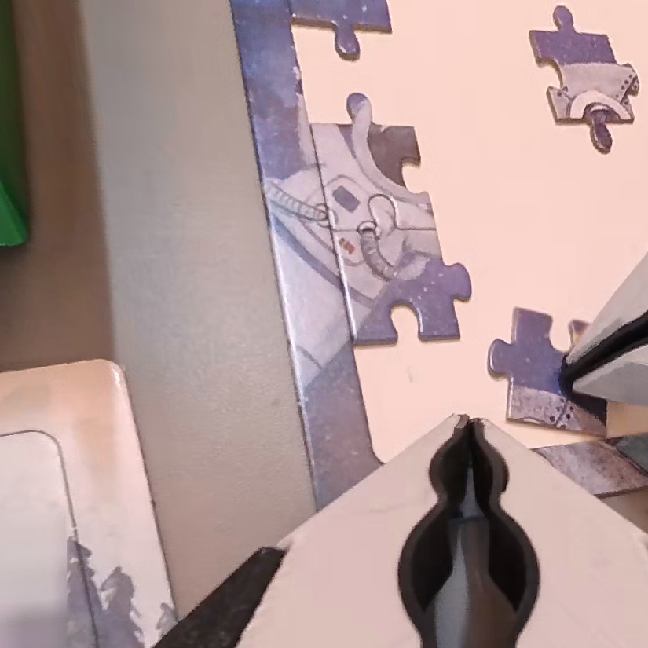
Prompt: The blue space puzzle tray located at (249, 75) is how far from the camera? No need to be exact. Write numbers in words.
Response: one hundred ninety-two millimetres

Prompt: The surface at (349, 469) is how far from the camera? No need to be exact. Write numbers in words.
Response: one hundred forty-four millimetres

Prompt: The surface at (398, 554) is how far from the camera? No need to be exact. Write numbers in words.
Response: eighty-eight millimetres

Prompt: The surface at (193, 170) is how far from the camera? No need to be exact. Write numbers in words.
Response: one hundred seventy-nine millimetres

Prompt: The surface at (632, 361) is how far from the camera? No need to be exact. Write numbers in words.
Response: one hundred thirty millimetres

Prompt: The surface at (68, 389) is how far from the camera? No need to be exact. Write numbers in words.
Response: one hundred fifty-one millimetres

Prompt: I'd like the distance from the camera to the surface at (104, 357). No need to be exact. Write numbers in words.
Response: one hundred fifty-five millimetres

Prompt: How far does the camera sit from the surface at (513, 485)? No need to be exact. Write numbers in words.
Response: one hundred two millimetres

